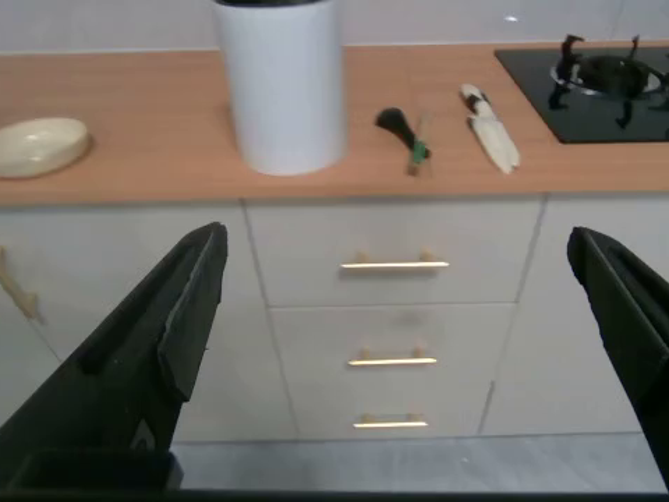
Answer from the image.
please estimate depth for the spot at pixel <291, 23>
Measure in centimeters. 46.0
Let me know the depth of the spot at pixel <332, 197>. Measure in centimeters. 57.0
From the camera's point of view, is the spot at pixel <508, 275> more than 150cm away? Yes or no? No
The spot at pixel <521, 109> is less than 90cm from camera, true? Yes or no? Yes
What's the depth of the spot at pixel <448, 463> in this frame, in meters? 1.018
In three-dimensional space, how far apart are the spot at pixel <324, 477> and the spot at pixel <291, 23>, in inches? 36.7
